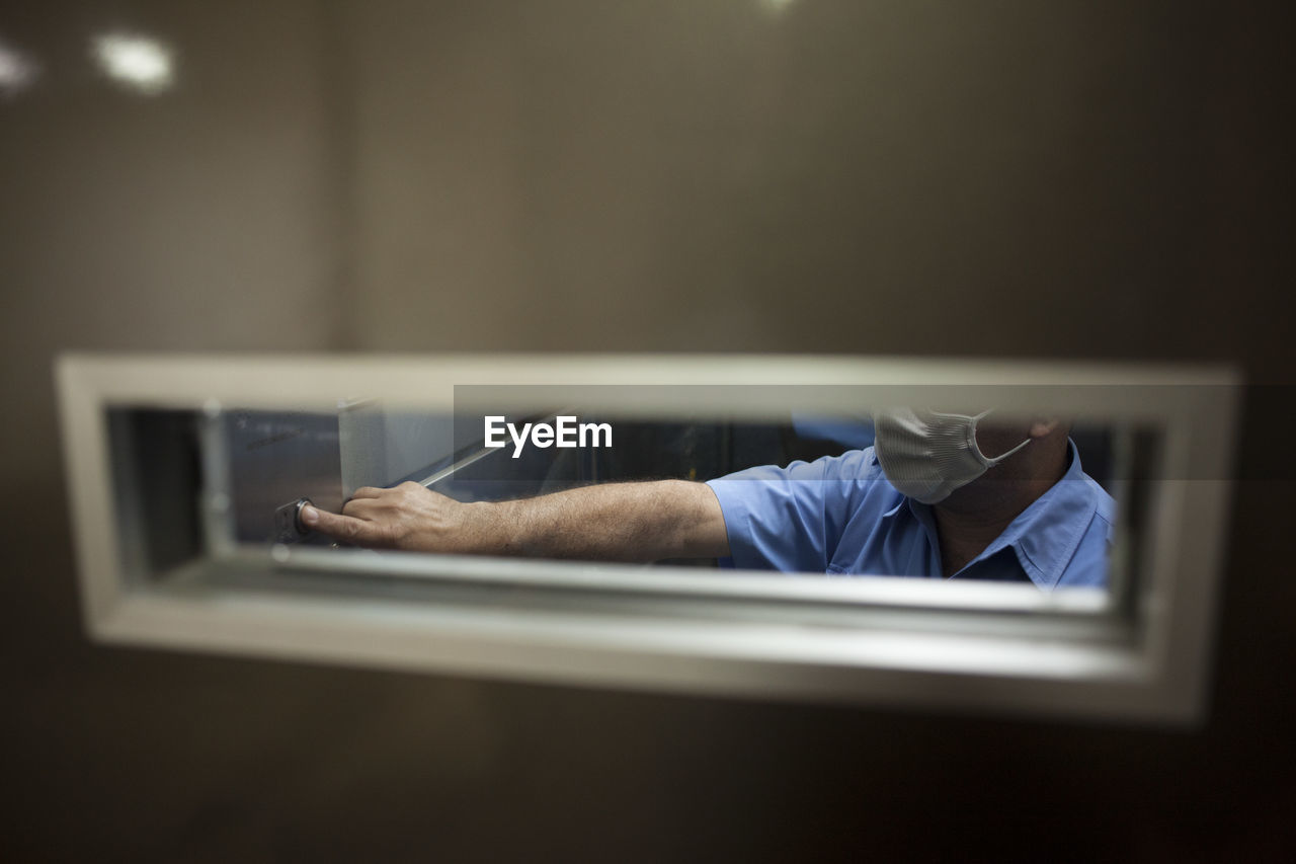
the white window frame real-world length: 45.2 centimeters
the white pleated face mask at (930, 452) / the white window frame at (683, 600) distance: 44.4 centimeters
